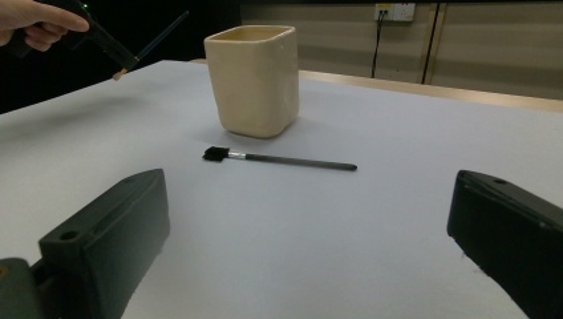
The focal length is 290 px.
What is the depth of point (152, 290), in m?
0.19
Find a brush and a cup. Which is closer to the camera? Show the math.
Brush: at (215, 154), depth ~ 31.5 cm
Cup: at (251, 52), depth ~ 27.7 cm
Comparison: 27.7 < 31.5
Closer to the camera: cup
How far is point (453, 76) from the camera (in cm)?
135.8
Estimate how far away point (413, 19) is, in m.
1.31
